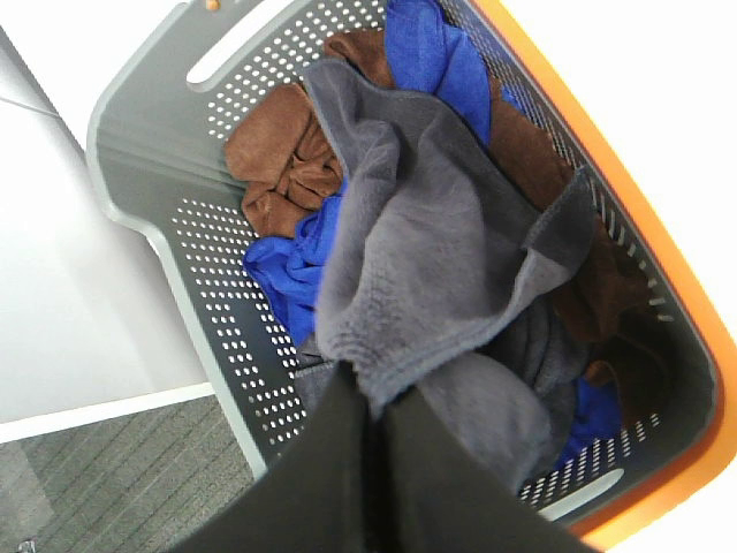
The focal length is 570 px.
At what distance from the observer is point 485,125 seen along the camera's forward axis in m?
0.411

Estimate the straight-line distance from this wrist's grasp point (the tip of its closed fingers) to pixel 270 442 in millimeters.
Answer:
273

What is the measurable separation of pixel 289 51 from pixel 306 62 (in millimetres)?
21

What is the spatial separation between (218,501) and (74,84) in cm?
114.8

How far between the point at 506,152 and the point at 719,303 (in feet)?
0.594

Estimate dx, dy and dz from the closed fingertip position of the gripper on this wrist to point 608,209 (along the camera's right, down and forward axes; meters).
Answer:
(0.133, -0.055, 0.192)

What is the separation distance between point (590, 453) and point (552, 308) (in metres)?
0.091

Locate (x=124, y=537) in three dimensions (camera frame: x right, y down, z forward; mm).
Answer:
(-659, 780, 1566)

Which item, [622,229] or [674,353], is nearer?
[622,229]

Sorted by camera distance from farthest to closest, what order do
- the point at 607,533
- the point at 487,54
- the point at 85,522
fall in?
the point at 85,522, the point at 487,54, the point at 607,533

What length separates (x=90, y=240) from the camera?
0.576m

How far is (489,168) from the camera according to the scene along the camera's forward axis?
1.294 ft

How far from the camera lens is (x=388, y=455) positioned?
0.084 m

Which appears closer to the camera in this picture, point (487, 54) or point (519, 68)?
point (519, 68)

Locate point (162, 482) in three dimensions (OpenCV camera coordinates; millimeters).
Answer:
(-540, 612, 1522)

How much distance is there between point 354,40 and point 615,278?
0.854 ft

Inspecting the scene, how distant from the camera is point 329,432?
0.087m

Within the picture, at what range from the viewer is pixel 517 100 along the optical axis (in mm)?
393

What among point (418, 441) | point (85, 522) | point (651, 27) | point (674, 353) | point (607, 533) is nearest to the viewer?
point (418, 441)

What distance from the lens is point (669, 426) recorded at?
0.295m

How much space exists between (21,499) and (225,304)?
1.774 metres

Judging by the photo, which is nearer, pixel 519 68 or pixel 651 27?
pixel 519 68

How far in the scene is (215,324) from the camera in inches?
15.66

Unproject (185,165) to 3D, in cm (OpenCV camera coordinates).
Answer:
(-14.7, -7.0, 46.4)

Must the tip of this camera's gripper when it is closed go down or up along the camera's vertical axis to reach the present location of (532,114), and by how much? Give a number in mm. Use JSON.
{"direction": "up", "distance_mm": 121}

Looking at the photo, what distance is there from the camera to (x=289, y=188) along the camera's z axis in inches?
18.90

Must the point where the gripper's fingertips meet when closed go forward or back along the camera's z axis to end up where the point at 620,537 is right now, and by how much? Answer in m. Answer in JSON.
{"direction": "forward", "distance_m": 0.120}
